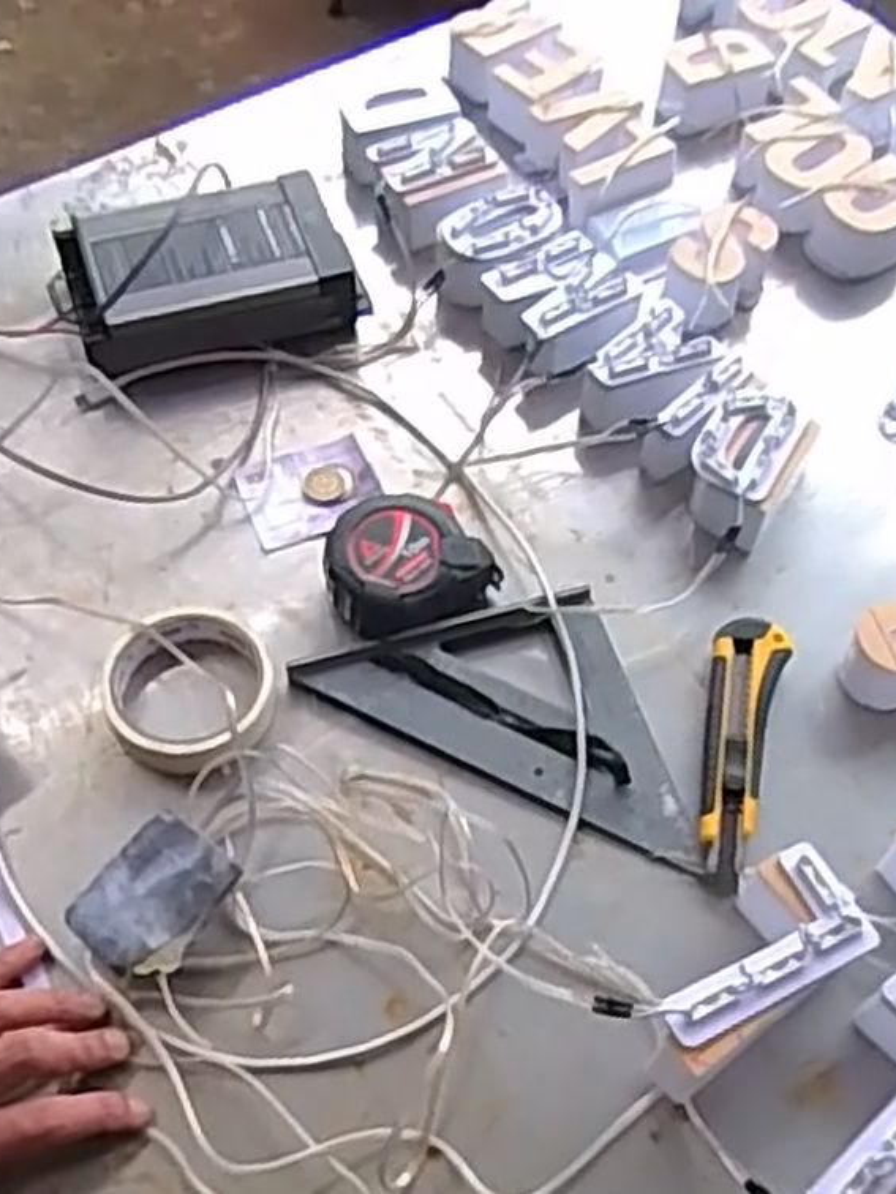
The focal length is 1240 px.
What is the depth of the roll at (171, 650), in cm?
65.9
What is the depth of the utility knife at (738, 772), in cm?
66.4
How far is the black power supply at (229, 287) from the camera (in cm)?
81.6
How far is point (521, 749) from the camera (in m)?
0.670
